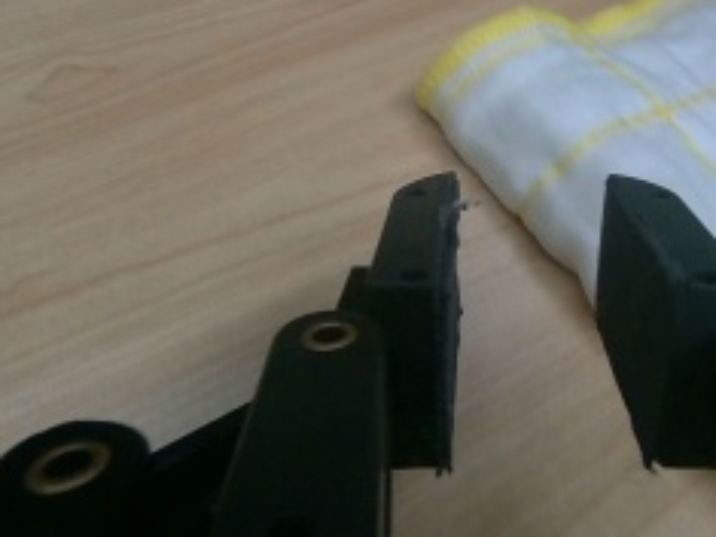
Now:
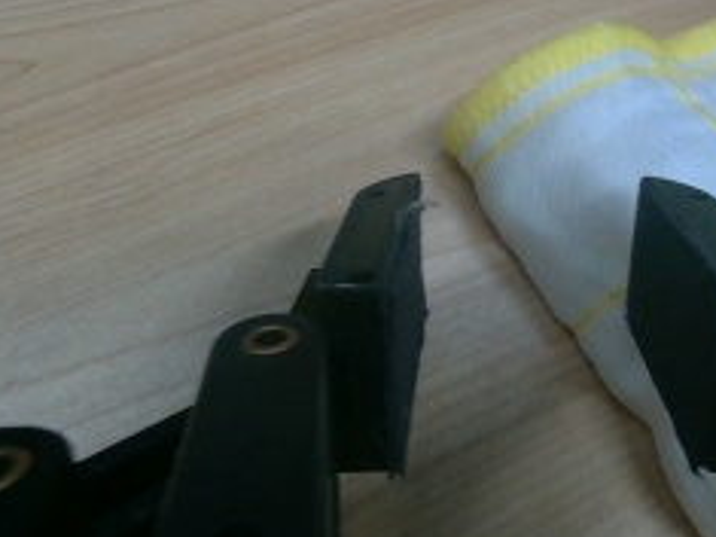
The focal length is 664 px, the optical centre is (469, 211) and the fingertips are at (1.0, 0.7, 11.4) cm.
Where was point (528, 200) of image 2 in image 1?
[479, 127]
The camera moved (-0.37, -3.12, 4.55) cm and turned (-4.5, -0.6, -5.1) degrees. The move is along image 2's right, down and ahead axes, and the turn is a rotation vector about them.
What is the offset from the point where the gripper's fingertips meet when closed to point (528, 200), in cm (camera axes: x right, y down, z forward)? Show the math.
Same point in image 1: (479, 127)
Lens distortion: small
With the camera's turn undone = (479, 127) rotated by (4.5, 0.6, 5.1) degrees = (496, 75)
Parallax in y = 75 − 200 = -125 px
Pixels from centre = 75 − 211 = -136 px
Depth = (focal length × move down − pixels from centre × move ahead) / parallax = (664 × (-3.12) − (-136) × 4.55) / (-125) = (-2071.68 − (-618.8)) / (-125) = -1452.88 / (-125) = 11.6 cm
Right of the camera = (x − centre x) × depth / focal length = (528 − 469) × 11.6 / 664 = 1.0 cm
Down from the camera = (y − centre y) × depth / focal length = (200 − 211) × 11.6 / 664 = -0.2 cm
From the fingertips = (right, down, depth) − fingertips = (1.0, -0.2, 11.6) − (1.0, 0.7, 11.4) = (0.0, -0.9, 0.2) cm
Is that point where the fingertips would close? maybe
